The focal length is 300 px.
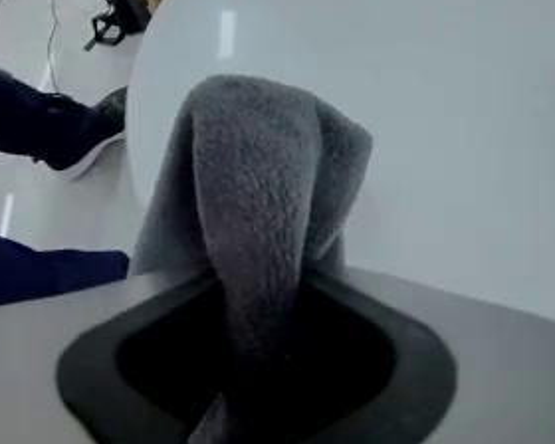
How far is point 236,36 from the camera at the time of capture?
170 mm

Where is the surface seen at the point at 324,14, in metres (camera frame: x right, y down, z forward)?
(0.034, -0.133, 0.164)

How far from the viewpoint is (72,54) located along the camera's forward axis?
646 millimetres

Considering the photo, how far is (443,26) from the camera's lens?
0.512 ft

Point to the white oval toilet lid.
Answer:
(470,86)

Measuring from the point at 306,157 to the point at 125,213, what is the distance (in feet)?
1.956

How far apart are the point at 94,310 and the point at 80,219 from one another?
25.87 inches

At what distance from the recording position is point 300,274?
10.0 cm

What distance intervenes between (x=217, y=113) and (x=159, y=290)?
2.30 inches

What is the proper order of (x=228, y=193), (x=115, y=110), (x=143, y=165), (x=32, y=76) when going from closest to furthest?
(x=228, y=193) → (x=143, y=165) → (x=115, y=110) → (x=32, y=76)

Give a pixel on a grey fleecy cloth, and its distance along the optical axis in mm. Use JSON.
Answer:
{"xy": [256, 173], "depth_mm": 96}

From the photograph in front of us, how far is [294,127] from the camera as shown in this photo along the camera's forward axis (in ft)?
0.325

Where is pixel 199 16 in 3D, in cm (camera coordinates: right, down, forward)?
(-5.5, -13.9, 16.9)

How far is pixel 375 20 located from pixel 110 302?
20.5 cm

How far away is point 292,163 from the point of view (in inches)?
3.86

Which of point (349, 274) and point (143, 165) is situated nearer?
point (349, 274)

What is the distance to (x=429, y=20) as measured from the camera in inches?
6.18

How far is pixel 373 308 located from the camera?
8.1 centimetres

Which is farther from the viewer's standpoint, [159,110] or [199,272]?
[159,110]
